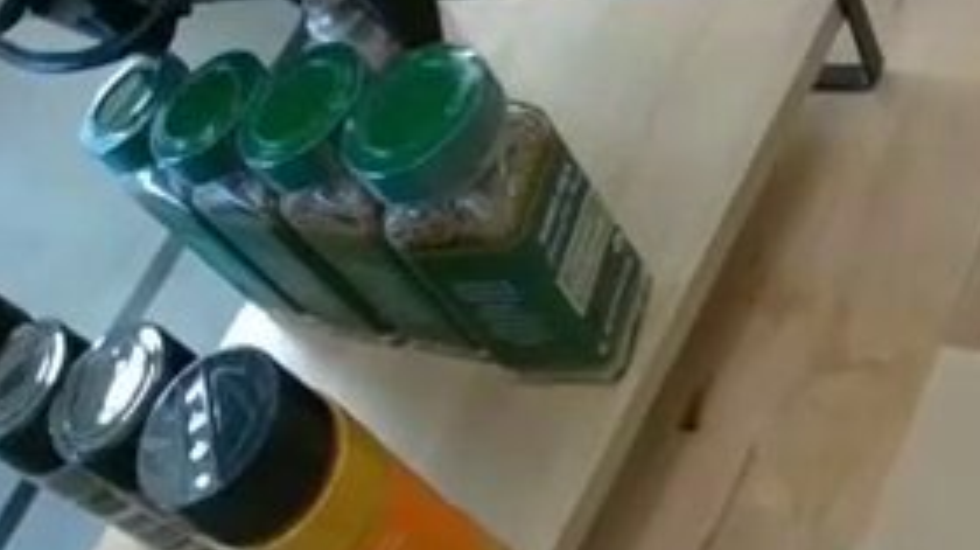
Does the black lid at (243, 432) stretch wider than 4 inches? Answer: No
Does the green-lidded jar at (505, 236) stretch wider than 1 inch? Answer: Yes
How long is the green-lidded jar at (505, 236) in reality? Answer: 4.4 inches
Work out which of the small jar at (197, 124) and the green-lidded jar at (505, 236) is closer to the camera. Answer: The green-lidded jar
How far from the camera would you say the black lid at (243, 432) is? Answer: 10.2 inches
